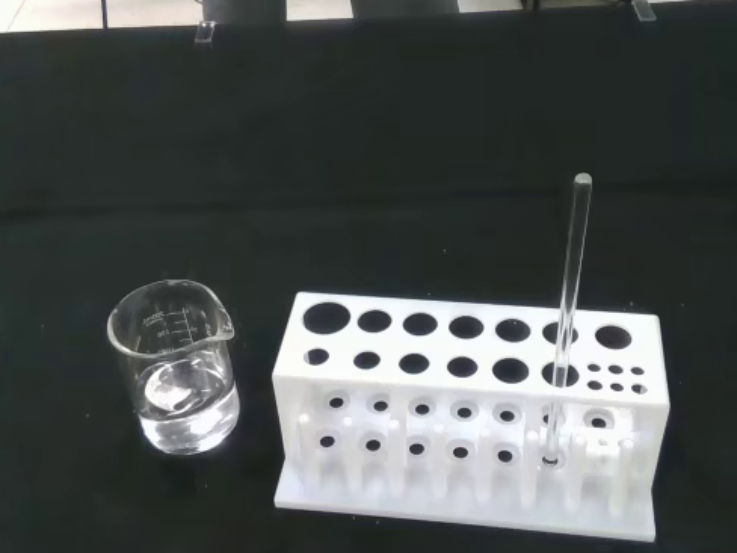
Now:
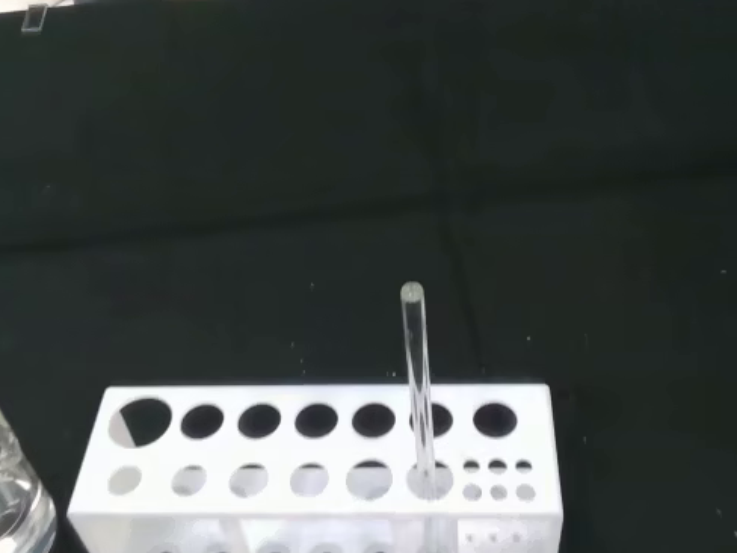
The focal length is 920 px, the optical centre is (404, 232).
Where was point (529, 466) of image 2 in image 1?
[642, 371]
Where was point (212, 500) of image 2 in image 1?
[386, 374]
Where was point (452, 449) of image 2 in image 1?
[577, 355]
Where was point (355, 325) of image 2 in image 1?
[482, 283]
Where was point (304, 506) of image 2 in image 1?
[459, 383]
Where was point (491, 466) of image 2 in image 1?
[610, 369]
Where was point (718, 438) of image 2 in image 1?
out of view
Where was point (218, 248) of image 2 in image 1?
[364, 217]
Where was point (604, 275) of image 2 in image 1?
[699, 260]
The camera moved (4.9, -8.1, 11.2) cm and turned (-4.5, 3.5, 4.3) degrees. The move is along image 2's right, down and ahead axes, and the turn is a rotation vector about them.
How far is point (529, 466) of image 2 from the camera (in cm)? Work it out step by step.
In image 1: (642, 371)
Lens distortion: small
Without the rotation = (642, 371) rotated by (4.5, -3.5, -4.3) degrees = (588, 281)
Parallax in y = 281 − 466 = -185 px
Pixels from centre = 281 − 232 = 49 px
Depth = (focal length × move down − pixels from centre × move ahead) / parallax = (920 × (-8.1) − 49 × 11.2) / (-185) = (-7452 − 548.8) / (-185) = -8000.8 / (-185) = 43.2 cm
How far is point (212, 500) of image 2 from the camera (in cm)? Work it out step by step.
In image 1: (386, 374)
Lens distortion: small
Without the rotation = (386, 374) rotated by (4.5, -3.5, -4.3) degrees = (338, 304)
Parallax in y = 304 − 500 = -196 px
Pixels from centre = 304 − 232 = 72 px
Depth = (focal length × move down − pixels from centre × move ahead) / parallax = (920 × (-8.1) − 72 × 11.2) / (-196) = (-7452 − 806.4) / (-196) = -8258.4 / (-196) = 42.1 cm
